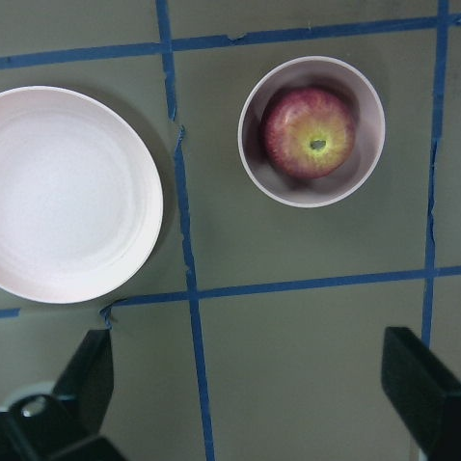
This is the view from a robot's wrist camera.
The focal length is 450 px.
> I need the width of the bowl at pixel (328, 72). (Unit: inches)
About 4.7 inches across.
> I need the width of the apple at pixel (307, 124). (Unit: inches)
About 2.9 inches across.
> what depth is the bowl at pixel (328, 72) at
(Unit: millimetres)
Estimated at 373 millimetres.
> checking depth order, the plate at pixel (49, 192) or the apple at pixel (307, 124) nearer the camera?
That would be the apple.
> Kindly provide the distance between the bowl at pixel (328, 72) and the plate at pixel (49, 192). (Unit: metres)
They're about 0.269 metres apart.
